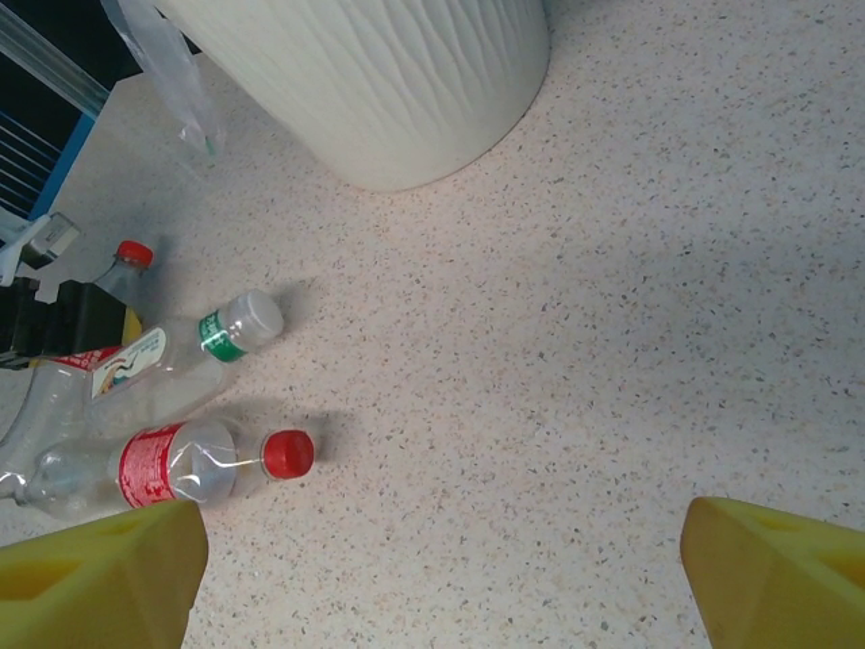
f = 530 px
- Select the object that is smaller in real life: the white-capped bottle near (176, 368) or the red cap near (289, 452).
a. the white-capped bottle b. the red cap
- b
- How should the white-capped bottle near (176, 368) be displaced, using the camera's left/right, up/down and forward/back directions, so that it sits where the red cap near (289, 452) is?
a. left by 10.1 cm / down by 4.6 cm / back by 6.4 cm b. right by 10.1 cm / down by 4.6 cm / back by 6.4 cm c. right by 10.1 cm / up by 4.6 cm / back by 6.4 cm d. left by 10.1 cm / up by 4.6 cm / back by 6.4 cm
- b
